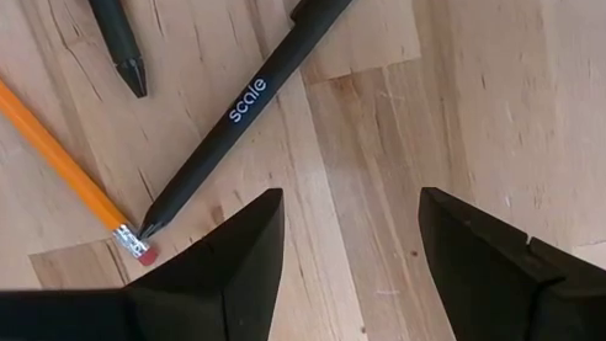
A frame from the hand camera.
- Give the horizontal offset in the image from the fingertips to the black pen at (264, 84). (Unit: inches) Answer in JSON. Positive means left.
- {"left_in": 1.2}
- Homework: in the wrist camera image, how far above or below the gripper axis is the black pen at (264, 84), in inches? Answer in JSON. Count up as positive.
- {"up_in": 0.9}
- What's the along-axis gap between the gripper tips and the black pen at (264, 84), in inches? Answer in JSON.
- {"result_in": 1.6}
